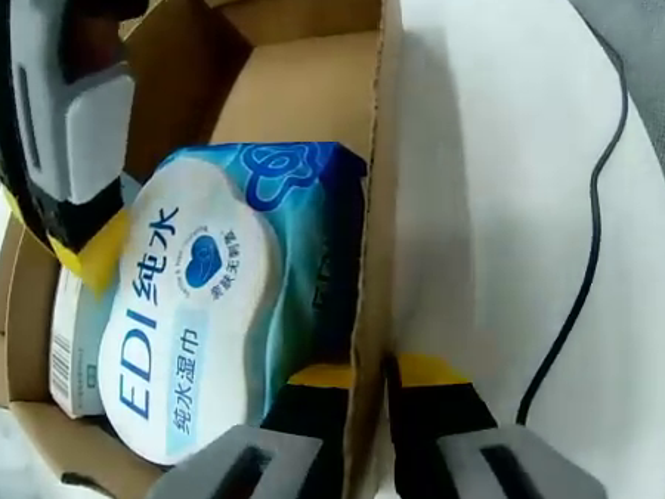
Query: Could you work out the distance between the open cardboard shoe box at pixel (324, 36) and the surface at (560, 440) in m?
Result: 0.290 m
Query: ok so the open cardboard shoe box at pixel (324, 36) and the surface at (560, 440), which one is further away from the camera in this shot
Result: the open cardboard shoe box at pixel (324, 36)
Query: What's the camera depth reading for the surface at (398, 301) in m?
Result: 0.128 m
